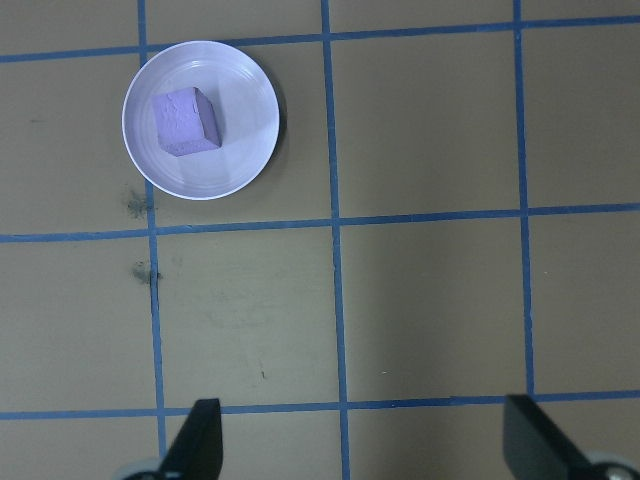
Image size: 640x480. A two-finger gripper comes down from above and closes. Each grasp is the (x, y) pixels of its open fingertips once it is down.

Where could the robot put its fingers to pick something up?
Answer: [[154, 126], [219, 117]]

